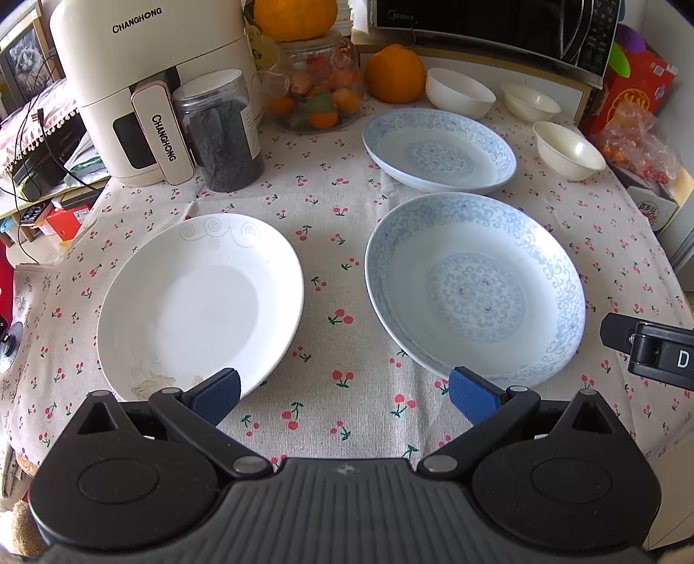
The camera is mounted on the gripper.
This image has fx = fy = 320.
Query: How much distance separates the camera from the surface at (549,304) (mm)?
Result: 223mm
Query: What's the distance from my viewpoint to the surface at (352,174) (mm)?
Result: 323mm
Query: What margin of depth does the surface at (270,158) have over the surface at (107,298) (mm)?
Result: 132mm
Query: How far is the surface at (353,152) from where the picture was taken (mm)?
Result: 346mm
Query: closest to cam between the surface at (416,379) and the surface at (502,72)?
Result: the surface at (416,379)
